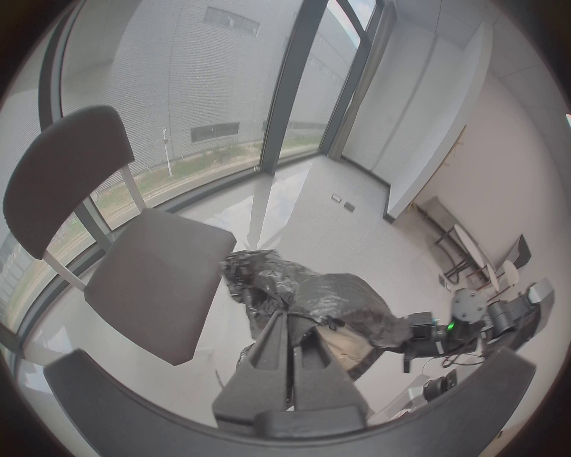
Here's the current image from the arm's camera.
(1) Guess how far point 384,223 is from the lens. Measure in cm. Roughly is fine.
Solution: 157 centimeters.
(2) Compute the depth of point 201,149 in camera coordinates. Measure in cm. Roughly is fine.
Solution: 93 centimeters.
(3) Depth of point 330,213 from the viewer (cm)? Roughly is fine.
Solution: 142 centimeters.
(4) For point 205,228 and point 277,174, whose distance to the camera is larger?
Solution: Point 277,174.
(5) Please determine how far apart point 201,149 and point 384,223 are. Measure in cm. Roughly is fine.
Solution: 191 centimeters.
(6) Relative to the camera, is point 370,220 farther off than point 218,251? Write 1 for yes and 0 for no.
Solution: 1
